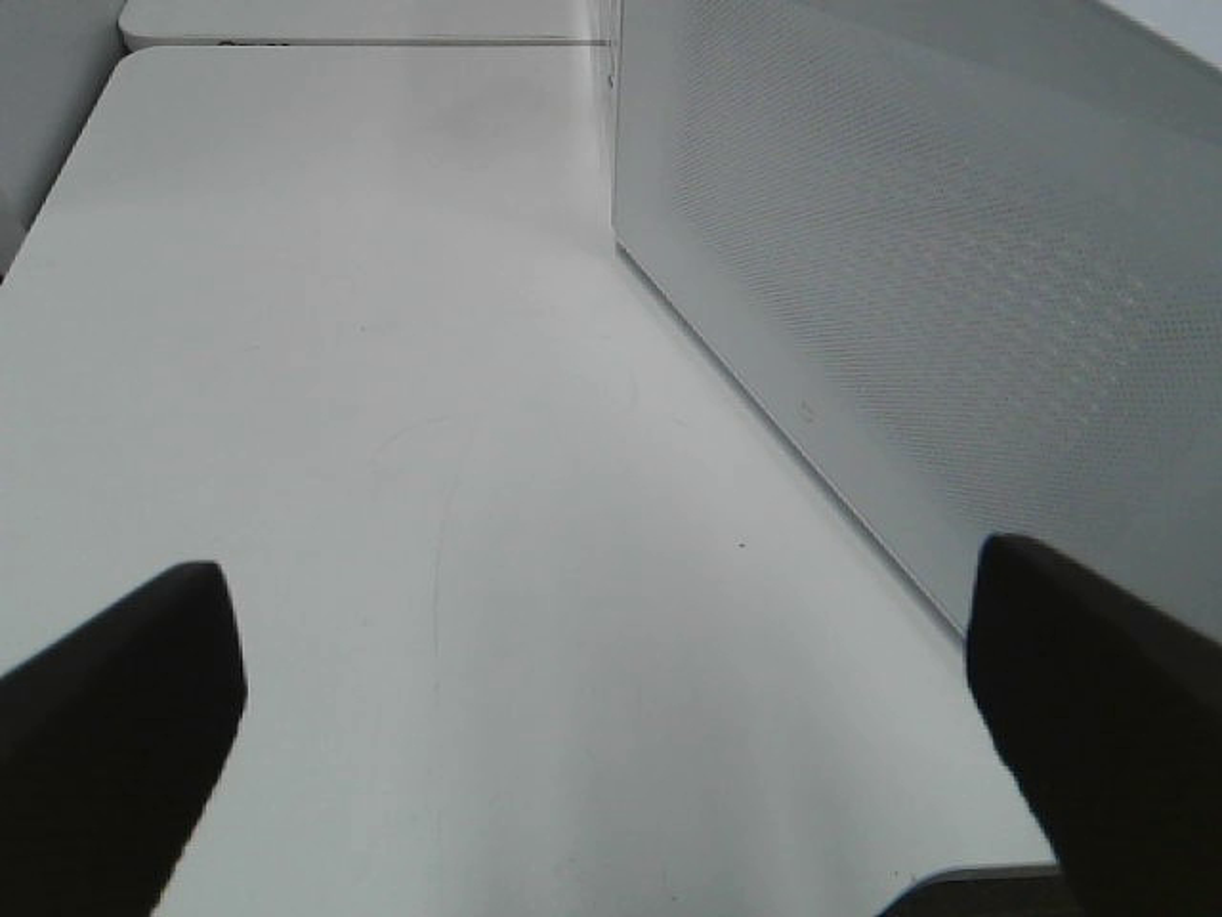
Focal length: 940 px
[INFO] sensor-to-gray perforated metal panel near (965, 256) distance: 30.3 cm
